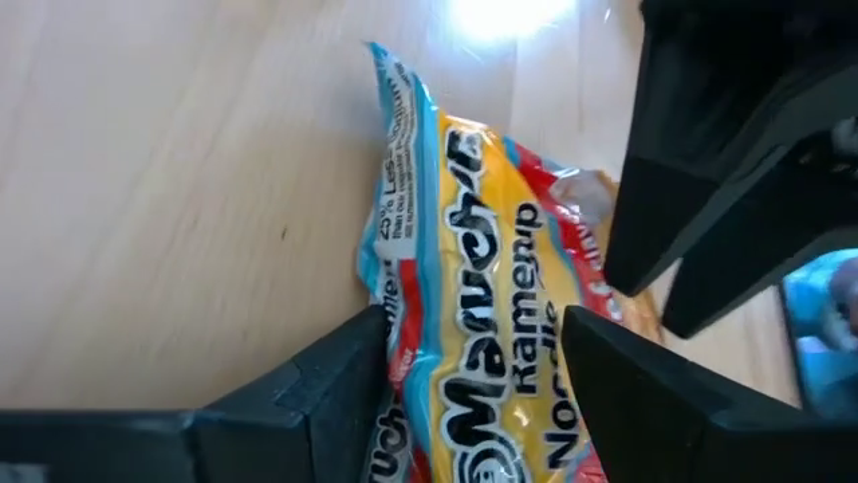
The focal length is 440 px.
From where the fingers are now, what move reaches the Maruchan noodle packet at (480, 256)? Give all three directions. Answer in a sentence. Relative to the gripper's fingertips, the Maruchan noodle packet at (480, 256) is positioned 0.1 inches to the right, 0.7 inches up and 0.0 inches forward.
